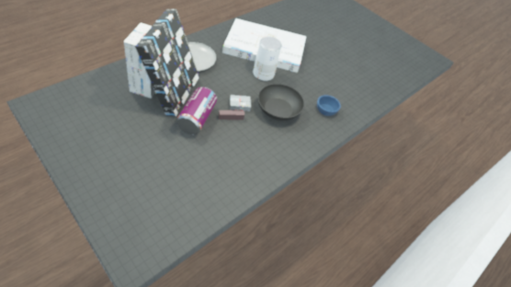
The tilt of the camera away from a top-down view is 39 deg.
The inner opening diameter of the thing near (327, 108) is 0.06 metres.
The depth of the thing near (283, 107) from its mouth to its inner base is 0.03 metres.
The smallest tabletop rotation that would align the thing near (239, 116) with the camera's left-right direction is 7 deg.
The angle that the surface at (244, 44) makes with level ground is 0 deg.
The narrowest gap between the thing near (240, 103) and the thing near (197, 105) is 0.04 metres.
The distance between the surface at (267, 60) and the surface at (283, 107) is 0.14 metres.
